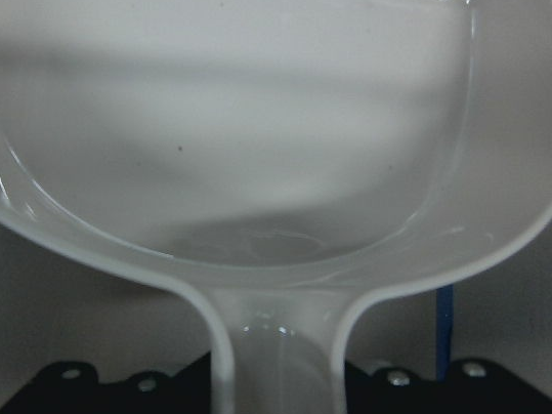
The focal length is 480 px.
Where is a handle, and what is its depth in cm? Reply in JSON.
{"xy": [280, 340], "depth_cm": 11.7}
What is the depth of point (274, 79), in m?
0.209
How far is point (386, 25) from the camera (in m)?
0.220
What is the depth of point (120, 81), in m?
0.198
